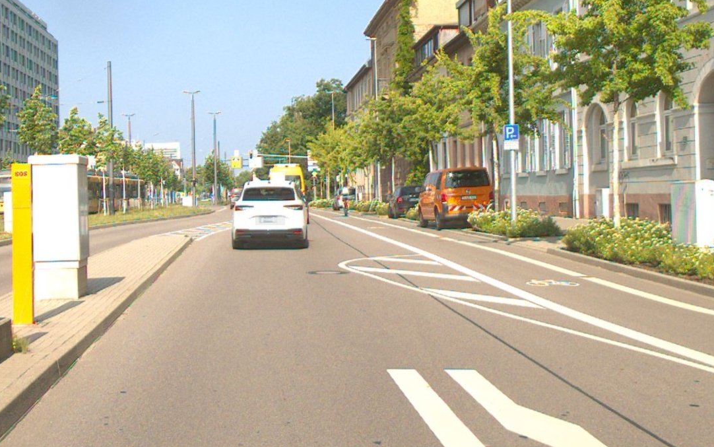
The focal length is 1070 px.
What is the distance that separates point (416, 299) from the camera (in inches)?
590

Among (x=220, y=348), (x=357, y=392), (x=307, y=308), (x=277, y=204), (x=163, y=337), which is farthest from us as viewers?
(x=277, y=204)

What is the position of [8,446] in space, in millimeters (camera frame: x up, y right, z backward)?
(-1282, -2095, -6321)

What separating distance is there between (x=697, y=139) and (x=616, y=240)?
8294 millimetres

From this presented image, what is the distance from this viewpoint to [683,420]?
7.65 m

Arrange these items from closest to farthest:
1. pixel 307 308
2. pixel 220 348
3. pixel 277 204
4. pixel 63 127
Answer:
pixel 220 348 → pixel 307 308 → pixel 277 204 → pixel 63 127

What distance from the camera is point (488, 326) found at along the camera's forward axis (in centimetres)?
1241

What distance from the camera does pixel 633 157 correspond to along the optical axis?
107ft

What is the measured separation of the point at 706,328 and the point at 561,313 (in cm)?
183

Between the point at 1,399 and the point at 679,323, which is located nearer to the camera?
the point at 1,399

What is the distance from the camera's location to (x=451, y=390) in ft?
28.2

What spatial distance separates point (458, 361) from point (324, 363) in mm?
1246

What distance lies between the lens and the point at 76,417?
7254 millimetres

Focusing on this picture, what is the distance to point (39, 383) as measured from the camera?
7548 mm

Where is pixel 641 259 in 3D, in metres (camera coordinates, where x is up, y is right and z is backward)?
(-0.60, 5.03, -19.43)

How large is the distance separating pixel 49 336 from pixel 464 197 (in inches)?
1041

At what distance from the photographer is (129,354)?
10.0 m

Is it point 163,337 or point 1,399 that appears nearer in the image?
point 1,399

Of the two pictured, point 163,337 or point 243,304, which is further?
point 243,304

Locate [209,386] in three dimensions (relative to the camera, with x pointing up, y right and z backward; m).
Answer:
(-1.25, -1.19, -8.56)

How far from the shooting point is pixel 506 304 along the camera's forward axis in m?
14.6

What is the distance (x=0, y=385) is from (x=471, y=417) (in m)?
3.31

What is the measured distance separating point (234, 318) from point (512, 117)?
20951 millimetres
